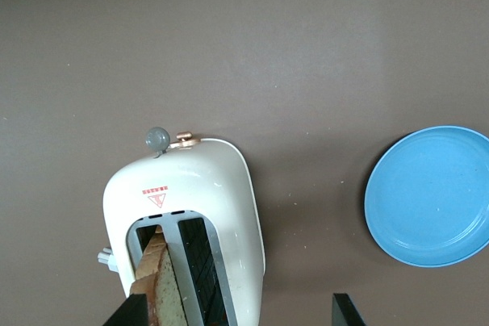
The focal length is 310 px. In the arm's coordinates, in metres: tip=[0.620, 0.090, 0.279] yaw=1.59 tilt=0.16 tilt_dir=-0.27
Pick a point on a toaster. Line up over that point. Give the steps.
Toaster: at (189, 190)
Spot straight below the gripper: (262, 177)
Gap right in the picture ≈ -0.059 m
Gap up in the picture ≈ 0.025 m (measured in the arm's xy plane; from this camera angle, the point appears below the landing spot)
Picture right, in the arm's axes = (cos(yaw), sin(yaw)) = (cos(1.59), sin(1.59)) = (-0.019, 1.000)
Picture up, in the arm's axes = (-sin(yaw), cos(yaw)) = (-1.000, -0.019)
Move = gap right × picture right + gap up × picture up = -0.059 × (-0.019, 1.000) + 0.025 × (-1.000, -0.019) = (-0.024, -0.059) m
Target = tip + move = (0.620, 0.090) + (-0.024, -0.059) = (0.596, 0.031) m
Distance to move = √((-0.024)² + (-0.059)²) = 0.064 m
Lined up before the move (within 0.02 m)? 0.064 ≥ 0.02, so no
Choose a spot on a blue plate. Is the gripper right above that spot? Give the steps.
Blue plate: at (438, 200)
Spot straight below the gripper: (262, 177)
Gap right in the picture ≈ 0.248 m
Gap up in the picture ≈ -0.035 m
Picture right, in the arm's axes = (cos(yaw), sin(yaw)) = (cos(1.59), sin(1.59)) = (-0.019, 1.000)
Picture up, in the arm's axes = (-sin(yaw), cos(yaw)) = (-1.000, -0.019)
Move = gap right × picture right + gap up × picture up = 0.248 × (-0.019, 1.000) + (-0.035) × (-1.000, -0.019) = (0.030, 0.249) m
Target = tip + move = (0.620, 0.090) + (0.030, 0.249) = (0.650, 0.339) m
Distance to move = √(0.030² + 0.249²) = 0.251 m
Lined up (within 0.02 m)? 0.251 ≥ 0.02, so no
